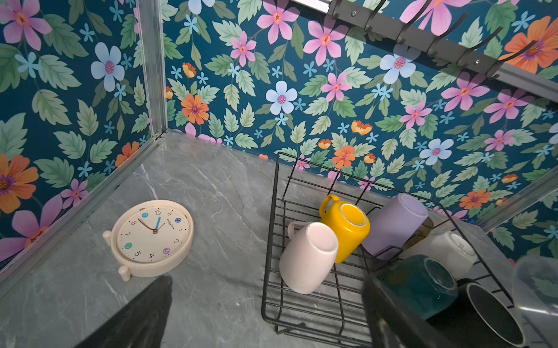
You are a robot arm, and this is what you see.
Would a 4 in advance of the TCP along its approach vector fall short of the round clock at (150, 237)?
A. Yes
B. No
A

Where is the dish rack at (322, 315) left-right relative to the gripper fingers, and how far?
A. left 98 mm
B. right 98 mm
B

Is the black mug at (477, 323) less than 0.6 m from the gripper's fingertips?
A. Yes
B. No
A

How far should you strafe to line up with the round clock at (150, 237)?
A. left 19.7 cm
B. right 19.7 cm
A

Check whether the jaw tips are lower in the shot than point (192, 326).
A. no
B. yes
A

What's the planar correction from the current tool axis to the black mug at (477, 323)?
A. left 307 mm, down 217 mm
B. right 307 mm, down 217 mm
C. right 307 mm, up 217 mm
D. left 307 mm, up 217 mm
B

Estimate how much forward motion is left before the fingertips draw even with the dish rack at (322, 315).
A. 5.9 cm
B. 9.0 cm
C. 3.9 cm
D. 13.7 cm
D

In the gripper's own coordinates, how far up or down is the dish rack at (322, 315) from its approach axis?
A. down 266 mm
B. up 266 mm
A

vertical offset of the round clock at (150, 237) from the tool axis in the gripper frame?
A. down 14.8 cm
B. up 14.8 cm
A

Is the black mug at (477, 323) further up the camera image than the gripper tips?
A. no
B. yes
A

